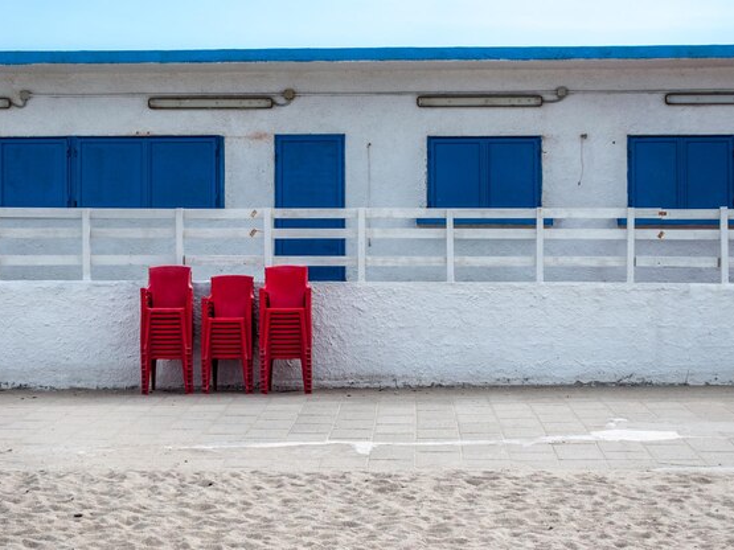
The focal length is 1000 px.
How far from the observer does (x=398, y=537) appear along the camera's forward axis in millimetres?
5708

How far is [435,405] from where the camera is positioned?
10.2 m

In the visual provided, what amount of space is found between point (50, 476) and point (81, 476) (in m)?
0.22

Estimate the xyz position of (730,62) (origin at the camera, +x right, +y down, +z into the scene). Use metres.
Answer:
(4.90, -2.86, 13.52)

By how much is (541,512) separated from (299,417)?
3.79 metres

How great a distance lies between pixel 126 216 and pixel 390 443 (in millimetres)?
5090

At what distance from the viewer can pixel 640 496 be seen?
654 centimetres

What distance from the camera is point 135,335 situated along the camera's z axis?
11.5 meters

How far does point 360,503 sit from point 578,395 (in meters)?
4.84

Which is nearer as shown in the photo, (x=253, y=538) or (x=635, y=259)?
(x=253, y=538)

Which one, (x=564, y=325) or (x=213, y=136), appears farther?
(x=213, y=136)

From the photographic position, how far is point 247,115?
14.0m

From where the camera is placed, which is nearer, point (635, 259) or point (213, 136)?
point (635, 259)

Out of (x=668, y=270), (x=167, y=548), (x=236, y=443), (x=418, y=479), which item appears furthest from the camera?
(x=668, y=270)

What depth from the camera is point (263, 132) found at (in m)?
14.0

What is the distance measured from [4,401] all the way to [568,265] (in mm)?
6375

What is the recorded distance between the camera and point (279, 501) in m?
6.45

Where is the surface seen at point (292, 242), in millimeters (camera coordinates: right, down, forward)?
(-1036, -453, 14028)

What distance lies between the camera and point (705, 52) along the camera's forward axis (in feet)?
43.0

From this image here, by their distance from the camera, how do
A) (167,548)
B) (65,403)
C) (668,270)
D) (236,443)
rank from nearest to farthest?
1. (167,548)
2. (236,443)
3. (65,403)
4. (668,270)

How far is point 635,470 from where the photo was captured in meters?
7.31

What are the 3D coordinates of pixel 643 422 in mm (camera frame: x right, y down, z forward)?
(2504, 1336, 9094)

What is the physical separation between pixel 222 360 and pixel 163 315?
0.98 m
